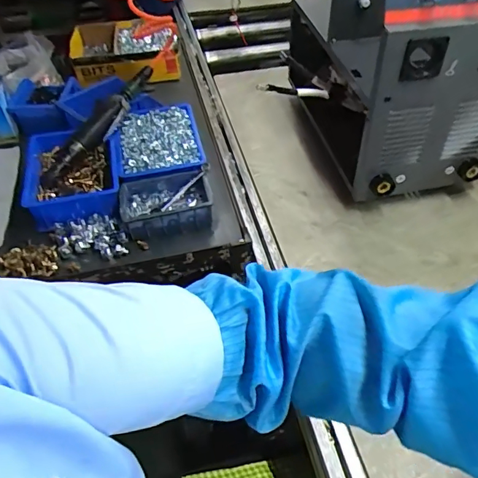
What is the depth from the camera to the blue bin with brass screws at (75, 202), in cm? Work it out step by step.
Edge pixels: (49, 132), (49, 230)
Actual size across the line of sight ≈ 17.0 cm
Apparent size = 230 - 132 = 98 px
Focal length ≈ 450 px
Distance = focal length · actual size / apparent size = 450 · 17.0 / 98 = 78.1 cm
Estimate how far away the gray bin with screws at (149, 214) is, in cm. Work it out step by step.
Edge pixels: (119, 214), (211, 198)
Actual size across the line of sight ≈ 15.7 cm
Apparent size = √((211 - 119)² + (214 - 198)²) = 93 px
Distance = focal length · actual size / apparent size = 450 · 15.7 / 93 = 76.0 cm
